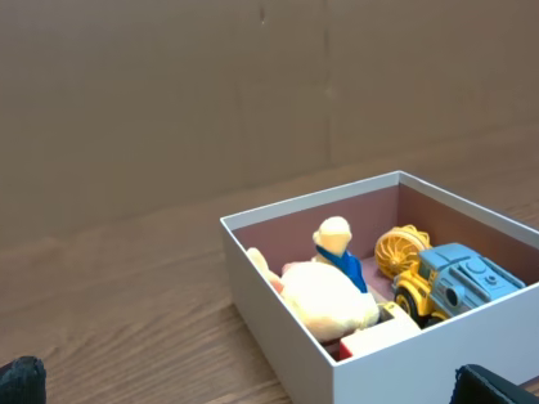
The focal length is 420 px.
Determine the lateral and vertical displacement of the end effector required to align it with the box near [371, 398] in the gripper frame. 6.5 cm to the right / 10.8 cm down.
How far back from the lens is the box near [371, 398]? 22.5 cm.
